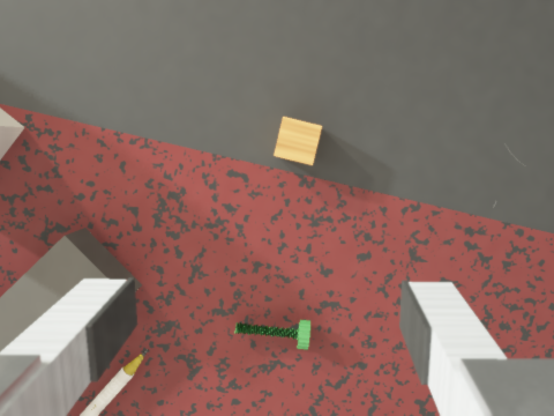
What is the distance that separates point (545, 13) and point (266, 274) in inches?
7.47

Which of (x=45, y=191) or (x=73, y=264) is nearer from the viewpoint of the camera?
(x=73, y=264)

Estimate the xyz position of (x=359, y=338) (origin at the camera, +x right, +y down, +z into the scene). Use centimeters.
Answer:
(4.3, 6.8, 27.5)

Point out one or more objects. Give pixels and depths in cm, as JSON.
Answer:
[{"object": "bolt", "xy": [279, 332], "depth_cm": 26.6}, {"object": "block", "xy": [298, 140], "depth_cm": 24.6}]

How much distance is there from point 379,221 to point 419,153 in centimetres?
4.0

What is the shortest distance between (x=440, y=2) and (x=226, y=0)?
0.104 meters

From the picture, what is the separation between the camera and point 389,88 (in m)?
0.259

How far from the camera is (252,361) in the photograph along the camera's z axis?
0.279 metres

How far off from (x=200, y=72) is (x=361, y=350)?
0.165 m

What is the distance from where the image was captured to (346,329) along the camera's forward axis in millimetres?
274

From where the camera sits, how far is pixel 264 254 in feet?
0.892

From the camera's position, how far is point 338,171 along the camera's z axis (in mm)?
265

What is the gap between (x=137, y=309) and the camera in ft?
0.914

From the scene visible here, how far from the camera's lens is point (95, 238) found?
0.899 ft

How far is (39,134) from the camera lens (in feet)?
0.886

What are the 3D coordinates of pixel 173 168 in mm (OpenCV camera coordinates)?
(-52, -20, 269)
